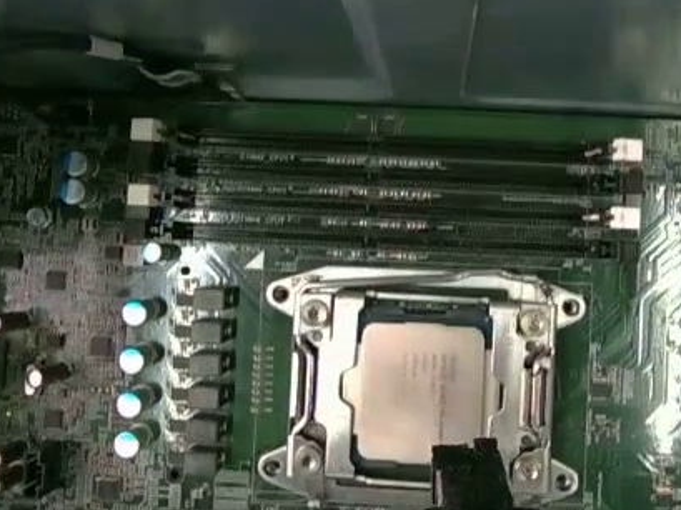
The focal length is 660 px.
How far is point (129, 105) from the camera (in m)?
0.219
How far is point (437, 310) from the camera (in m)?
0.209
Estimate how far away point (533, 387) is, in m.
0.207
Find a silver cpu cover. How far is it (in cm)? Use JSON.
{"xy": [412, 359], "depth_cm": 20.6}
